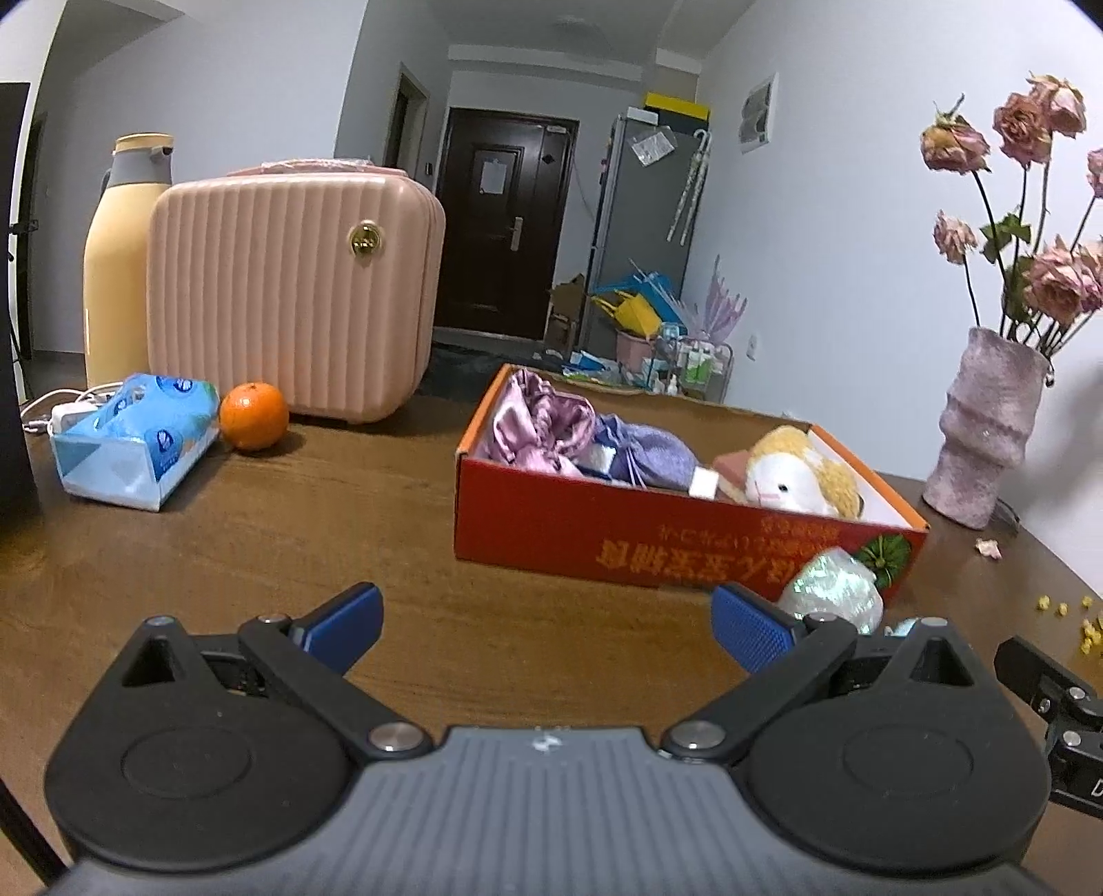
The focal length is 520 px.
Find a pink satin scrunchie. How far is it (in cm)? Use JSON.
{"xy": [542, 427], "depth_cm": 32.3}
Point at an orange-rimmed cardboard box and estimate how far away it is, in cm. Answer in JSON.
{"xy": [599, 530], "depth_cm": 29.3}
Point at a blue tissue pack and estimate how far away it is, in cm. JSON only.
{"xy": [128, 452], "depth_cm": 26.0}
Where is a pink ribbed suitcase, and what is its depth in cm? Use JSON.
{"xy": [293, 275], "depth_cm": 39.1}
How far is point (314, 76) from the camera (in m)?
1.897
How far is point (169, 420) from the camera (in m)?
0.297
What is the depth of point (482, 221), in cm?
425.6
